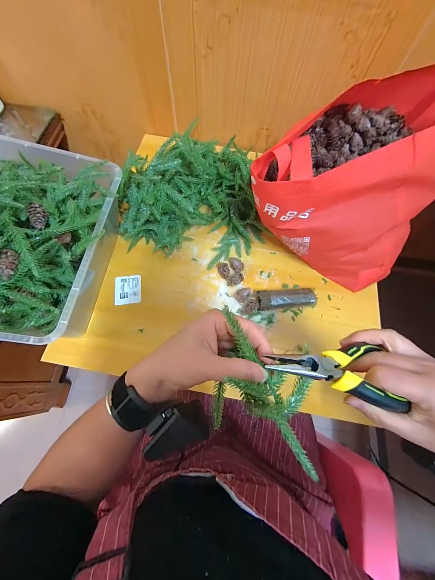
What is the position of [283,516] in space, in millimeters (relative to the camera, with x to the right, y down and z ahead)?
(60, 207, 203)

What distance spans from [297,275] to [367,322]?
0.159 m

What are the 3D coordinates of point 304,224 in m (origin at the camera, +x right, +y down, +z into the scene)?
(0.141, -0.106, 0.361)

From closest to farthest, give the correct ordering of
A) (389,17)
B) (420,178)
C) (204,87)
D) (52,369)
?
1. (420,178)
2. (389,17)
3. (204,87)
4. (52,369)

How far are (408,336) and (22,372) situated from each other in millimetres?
1080

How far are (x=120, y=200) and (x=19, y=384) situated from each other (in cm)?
57.8

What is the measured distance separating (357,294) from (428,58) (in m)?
0.437

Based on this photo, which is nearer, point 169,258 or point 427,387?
point 427,387

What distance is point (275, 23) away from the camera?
393mm

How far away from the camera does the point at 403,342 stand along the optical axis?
0.212 m

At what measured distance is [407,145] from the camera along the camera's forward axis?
0.292 m

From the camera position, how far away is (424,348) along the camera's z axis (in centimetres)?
59.6

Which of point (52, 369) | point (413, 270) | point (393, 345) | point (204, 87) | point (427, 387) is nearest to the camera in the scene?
point (427, 387)

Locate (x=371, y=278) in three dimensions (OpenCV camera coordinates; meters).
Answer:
(0.302, -0.022, 0.438)

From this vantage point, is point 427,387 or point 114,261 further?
point 114,261

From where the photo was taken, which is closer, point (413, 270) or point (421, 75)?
point (421, 75)

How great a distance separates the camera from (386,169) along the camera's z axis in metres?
0.307

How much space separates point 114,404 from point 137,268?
0.293 metres

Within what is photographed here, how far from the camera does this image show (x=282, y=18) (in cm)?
38.7

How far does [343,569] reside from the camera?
6.79 inches

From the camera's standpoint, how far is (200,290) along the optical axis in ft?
1.451

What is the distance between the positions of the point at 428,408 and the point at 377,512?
0.286 meters

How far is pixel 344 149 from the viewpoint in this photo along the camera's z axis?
1.421ft
